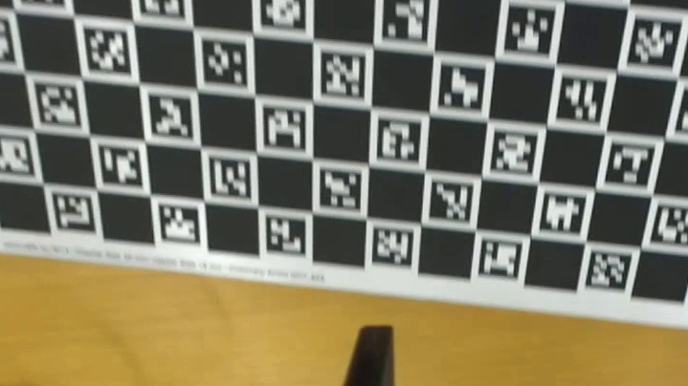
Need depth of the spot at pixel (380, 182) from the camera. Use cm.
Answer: 25.1 centimetres
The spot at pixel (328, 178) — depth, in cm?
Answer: 25.5 centimetres
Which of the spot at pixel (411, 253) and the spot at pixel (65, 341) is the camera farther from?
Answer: the spot at pixel (65, 341)
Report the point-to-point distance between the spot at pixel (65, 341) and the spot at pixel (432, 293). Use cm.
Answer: 15.7 centimetres
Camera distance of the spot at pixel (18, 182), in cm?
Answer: 28.1 centimetres
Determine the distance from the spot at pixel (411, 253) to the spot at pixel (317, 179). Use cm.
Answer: 4.4 centimetres
